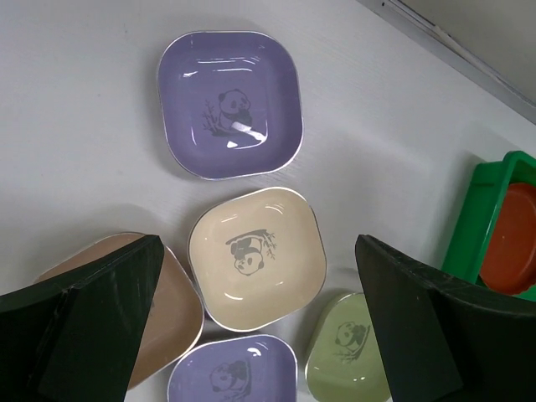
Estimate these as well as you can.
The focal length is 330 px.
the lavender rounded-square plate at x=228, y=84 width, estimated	14 cm
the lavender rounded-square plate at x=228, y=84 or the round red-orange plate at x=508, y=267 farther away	The round red-orange plate
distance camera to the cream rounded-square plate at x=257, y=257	38 cm
